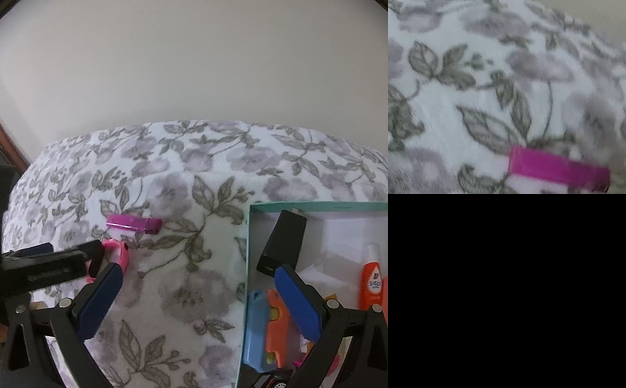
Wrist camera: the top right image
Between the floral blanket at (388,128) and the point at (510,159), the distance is 8.9 centimeters.
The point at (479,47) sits 21.3 centimeters from the camera.
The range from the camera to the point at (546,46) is 23.9 centimeters.
